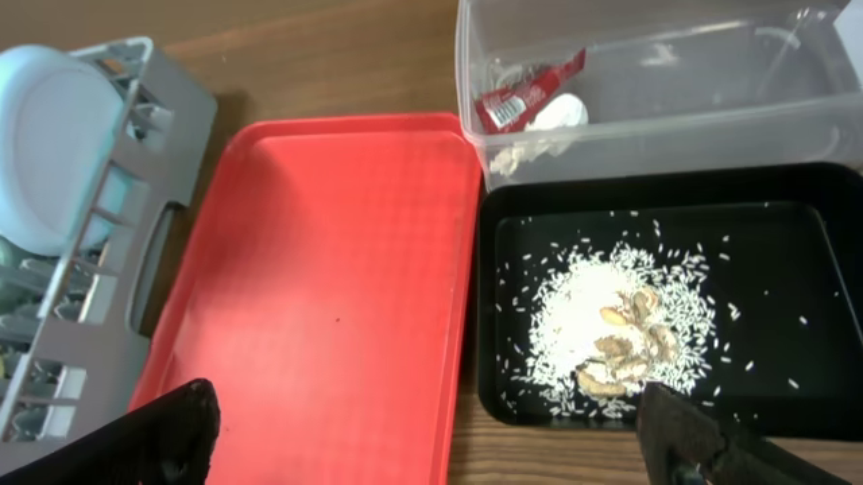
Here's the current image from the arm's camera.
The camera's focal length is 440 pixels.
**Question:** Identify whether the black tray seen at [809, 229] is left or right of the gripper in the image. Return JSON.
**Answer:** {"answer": "right"}

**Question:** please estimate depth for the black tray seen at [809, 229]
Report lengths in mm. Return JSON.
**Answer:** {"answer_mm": 327}

